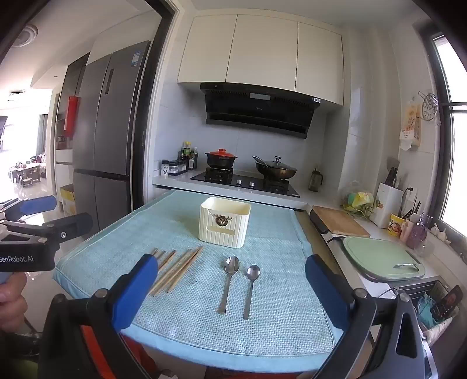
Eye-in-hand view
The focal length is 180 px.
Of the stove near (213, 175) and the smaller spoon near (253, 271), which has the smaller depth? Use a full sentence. Comparing the stove near (213, 175) and the smaller spoon near (253, 271), the smaller distance from the camera belongs to the smaller spoon.
